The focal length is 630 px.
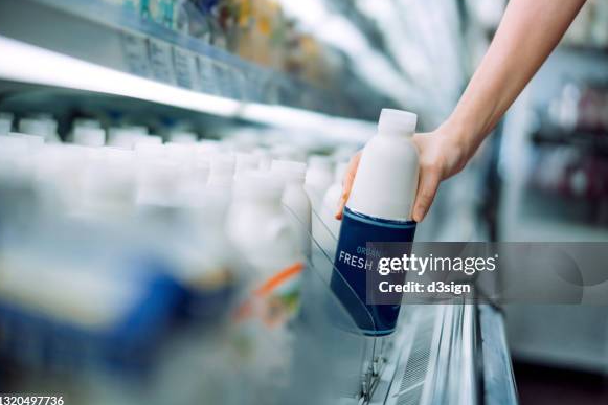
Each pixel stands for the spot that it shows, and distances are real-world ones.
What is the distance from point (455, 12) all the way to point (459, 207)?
109 cm

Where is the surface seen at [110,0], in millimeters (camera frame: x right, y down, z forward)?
(-276, -288, 893)

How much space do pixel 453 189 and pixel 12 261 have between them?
3688mm

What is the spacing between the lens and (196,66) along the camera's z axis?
1.18 metres

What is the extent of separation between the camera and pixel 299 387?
615mm

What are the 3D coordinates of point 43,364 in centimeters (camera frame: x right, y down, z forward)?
(-22, 14, 53)

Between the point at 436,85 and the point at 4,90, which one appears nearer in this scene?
the point at 4,90

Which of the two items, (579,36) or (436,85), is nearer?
(579,36)

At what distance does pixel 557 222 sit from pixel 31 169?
4.14 meters

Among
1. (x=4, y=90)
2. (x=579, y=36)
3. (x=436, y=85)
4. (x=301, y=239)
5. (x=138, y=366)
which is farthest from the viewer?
(x=436, y=85)

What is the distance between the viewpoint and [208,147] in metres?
0.97

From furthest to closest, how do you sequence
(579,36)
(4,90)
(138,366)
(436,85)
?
(436,85) → (579,36) → (4,90) → (138,366)

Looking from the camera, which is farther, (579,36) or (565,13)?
(579,36)

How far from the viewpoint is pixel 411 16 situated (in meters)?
2.95

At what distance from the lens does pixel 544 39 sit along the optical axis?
0.96 meters

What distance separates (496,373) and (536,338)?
3.21m

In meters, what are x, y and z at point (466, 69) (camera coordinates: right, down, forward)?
(1.41, -1.15, 5.43)

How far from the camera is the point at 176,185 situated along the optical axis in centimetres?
59

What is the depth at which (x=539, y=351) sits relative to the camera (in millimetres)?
3773

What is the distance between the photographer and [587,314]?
12.3 feet

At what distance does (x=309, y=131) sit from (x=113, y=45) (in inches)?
49.5

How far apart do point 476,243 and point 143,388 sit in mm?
633

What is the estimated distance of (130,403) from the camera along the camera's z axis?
507 mm
